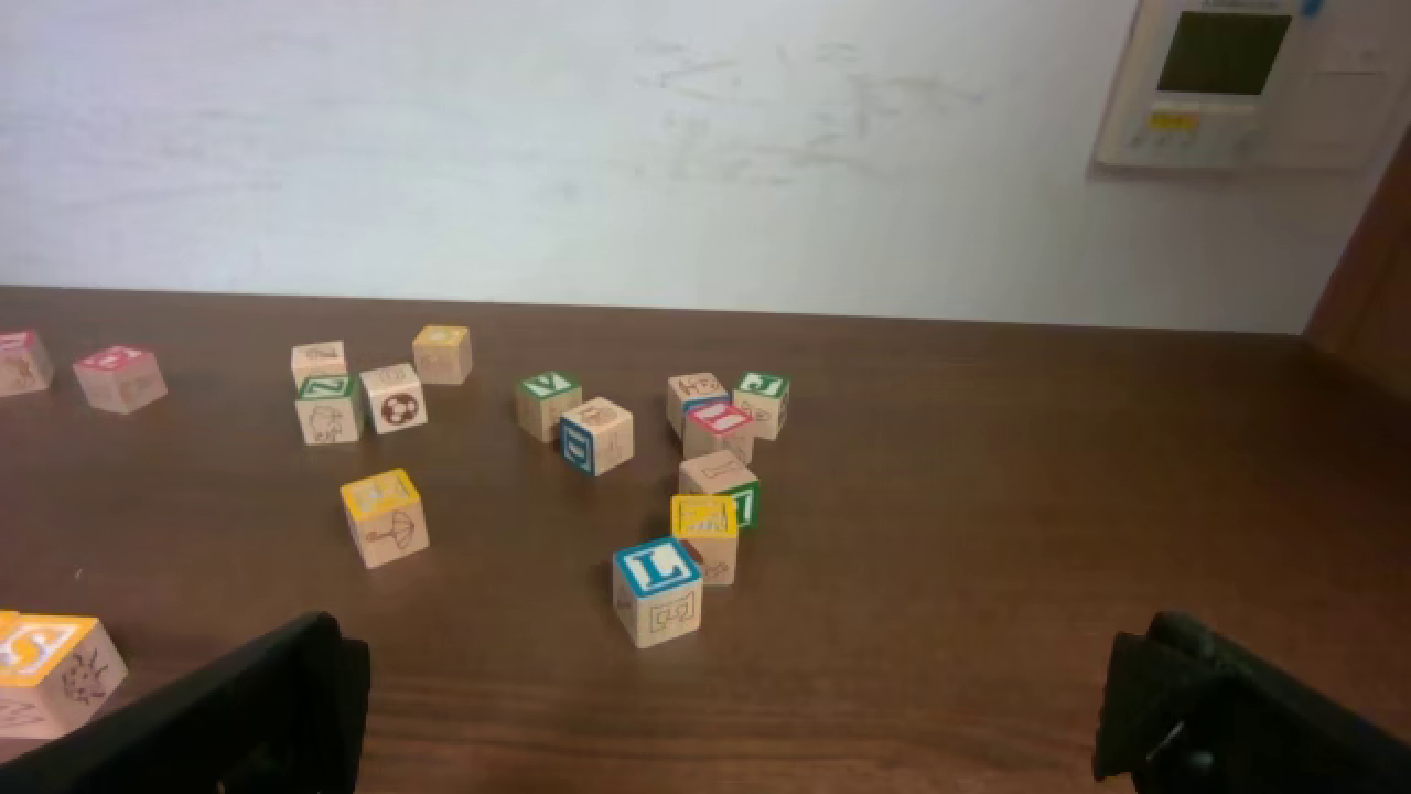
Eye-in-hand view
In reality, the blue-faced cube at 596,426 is 40 mm wide.
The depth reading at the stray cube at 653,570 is 303 mm.
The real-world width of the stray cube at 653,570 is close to 40 mm.
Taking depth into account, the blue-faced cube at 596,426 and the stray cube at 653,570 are 118 mm apart.
